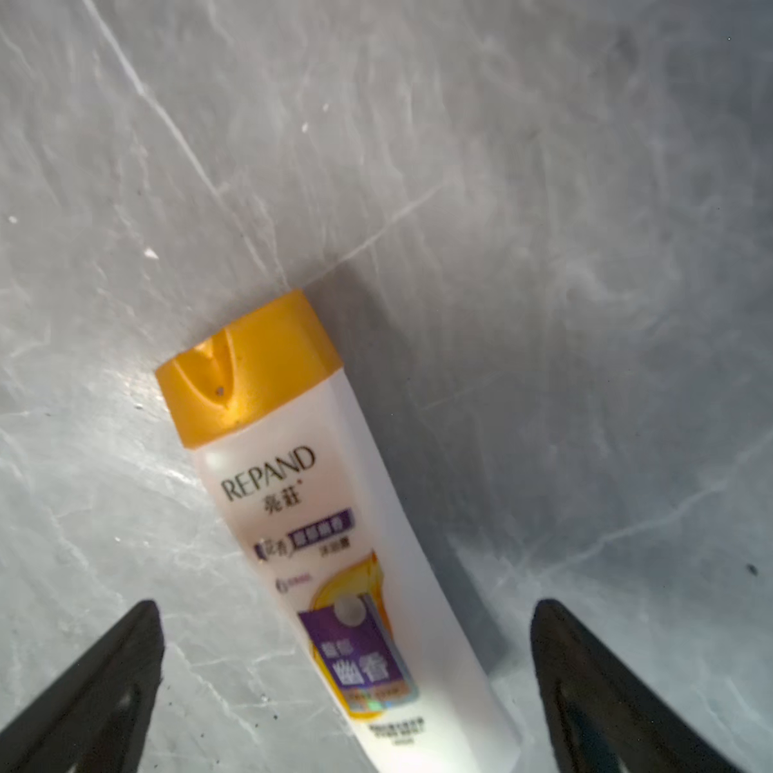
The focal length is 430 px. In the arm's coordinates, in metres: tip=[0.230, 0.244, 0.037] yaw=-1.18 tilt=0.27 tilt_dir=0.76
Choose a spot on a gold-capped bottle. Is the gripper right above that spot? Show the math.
Gold-capped bottle: at (330, 535)
Spot straight below the gripper: (349, 623)
Gap right in the picture ≈ -0.004 m
Gap up in the picture ≈ 0.019 m
Picture right, in the arm's axes = (cos(yaw), sin(yaw)) = (cos(-1.18), sin(-1.18)) = (0.381, -0.925)
Picture up, in the arm's axes = (-sin(yaw), cos(yaw)) = (0.925, 0.381)
Move = gap right × picture right + gap up × picture up = -0.004 × (0.381, -0.925) + 0.019 × (0.925, 0.381) = (0.016, 0.011) m
Target = tip + move = (0.230, 0.244) + (0.016, 0.011) = (0.246, 0.255) m
Distance to move = √(0.016² + 0.011²) = 0.019 m
Lined up (within 0.02 m)? 0.019 < 0.02, so yes
